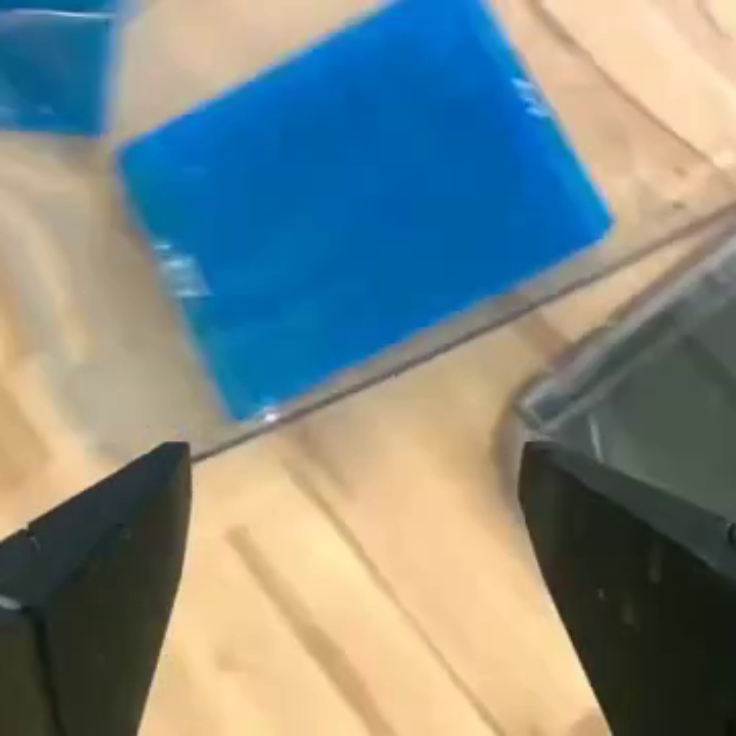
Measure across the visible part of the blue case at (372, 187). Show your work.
True size ≈ 16.2 cm
Edges: (178, 292), (540, 98)
Size in pixels = √((540 − 178)² + (292 − 98)²) = 411 px
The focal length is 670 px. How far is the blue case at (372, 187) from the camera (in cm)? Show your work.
Distance from the camera = focal length × true size / size in pixels = 670 × 16.2 / 411 = 26.4 cm
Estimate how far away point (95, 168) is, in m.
0.315
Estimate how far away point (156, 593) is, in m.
0.086
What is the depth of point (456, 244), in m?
0.256
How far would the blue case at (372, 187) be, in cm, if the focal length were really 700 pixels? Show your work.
Distance from the camera = focal length × true size / size in pixels = 700 × 16.2 / 411 = 27.6 cm
